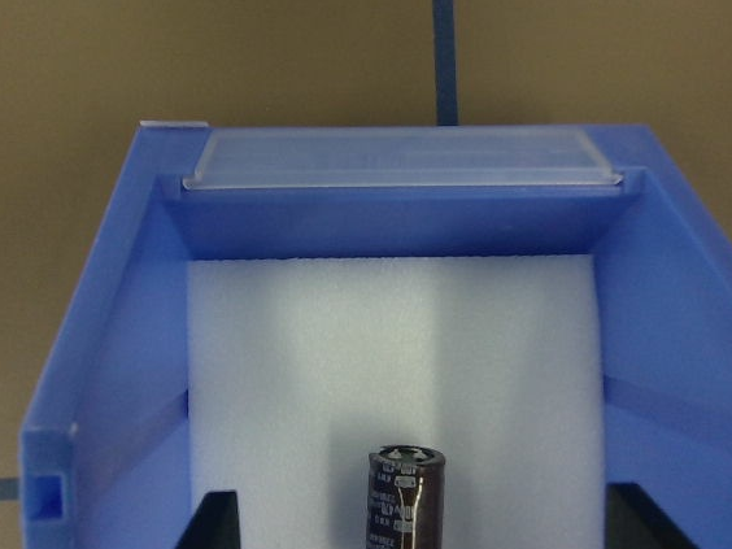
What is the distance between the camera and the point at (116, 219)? Roughly 19.2 centimetres
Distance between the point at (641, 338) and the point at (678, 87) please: Roughly 12.7 centimetres
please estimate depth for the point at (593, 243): Roughly 25.2 centimetres
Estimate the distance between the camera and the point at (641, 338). Roughly 23.0 centimetres
